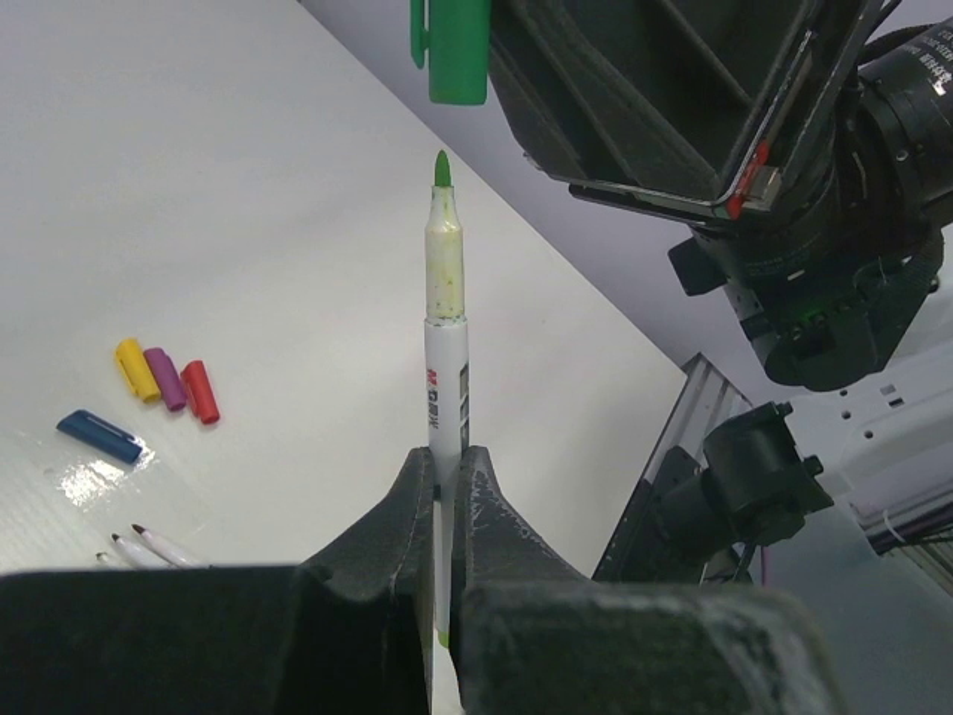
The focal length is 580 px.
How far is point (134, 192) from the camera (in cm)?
42.9
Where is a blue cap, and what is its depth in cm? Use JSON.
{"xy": [100, 435], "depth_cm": 31.0}
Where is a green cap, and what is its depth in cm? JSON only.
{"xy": [451, 45], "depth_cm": 10.4}
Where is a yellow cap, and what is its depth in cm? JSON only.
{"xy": [136, 368], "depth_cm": 34.3}
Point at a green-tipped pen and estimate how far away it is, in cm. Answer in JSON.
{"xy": [445, 358], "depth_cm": 12.8}
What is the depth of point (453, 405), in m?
0.132
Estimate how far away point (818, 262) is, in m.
0.239
